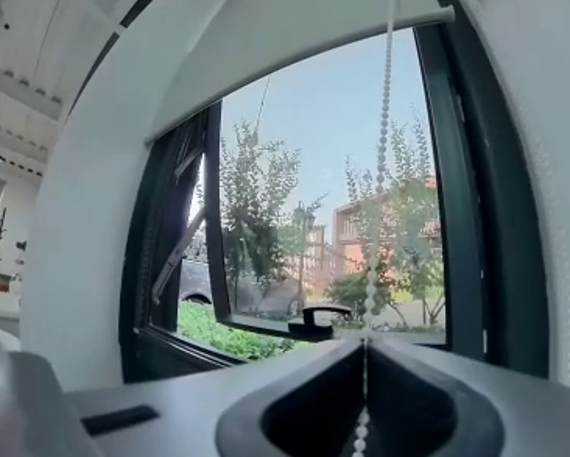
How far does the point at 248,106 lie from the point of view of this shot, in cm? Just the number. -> 70.4
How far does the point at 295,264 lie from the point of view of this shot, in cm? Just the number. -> 58.1
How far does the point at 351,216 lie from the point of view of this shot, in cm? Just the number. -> 48.8
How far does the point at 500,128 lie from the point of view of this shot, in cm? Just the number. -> 15.0
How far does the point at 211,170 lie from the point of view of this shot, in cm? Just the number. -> 75.5
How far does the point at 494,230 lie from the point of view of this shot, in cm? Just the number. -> 15.6
